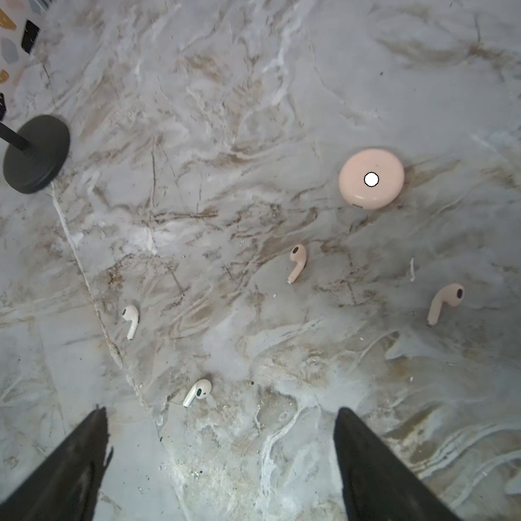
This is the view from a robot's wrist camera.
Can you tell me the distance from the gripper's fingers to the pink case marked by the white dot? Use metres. 0.223 m
